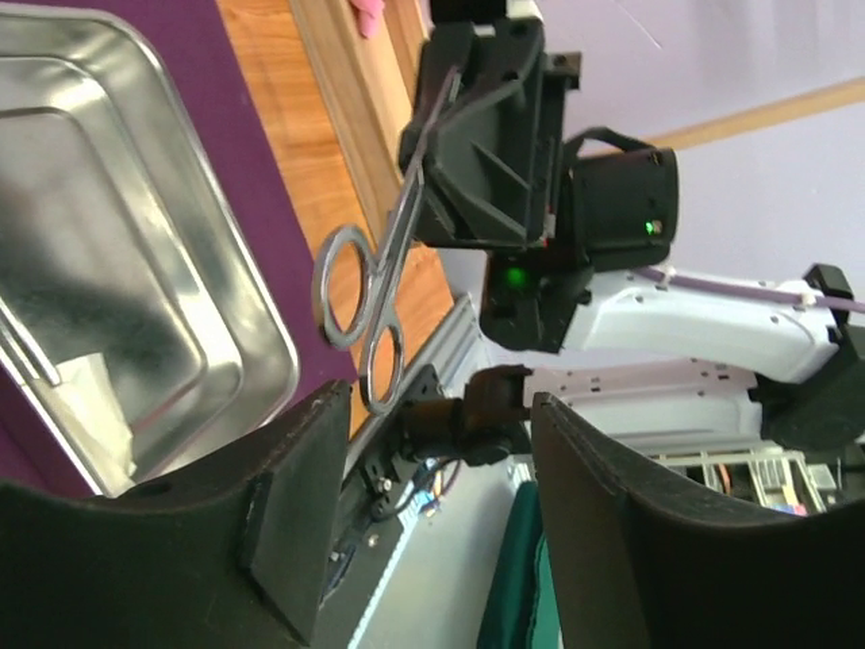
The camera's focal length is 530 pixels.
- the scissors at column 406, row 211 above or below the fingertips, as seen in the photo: above
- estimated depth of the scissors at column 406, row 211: 6.6 in
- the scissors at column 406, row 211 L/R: left
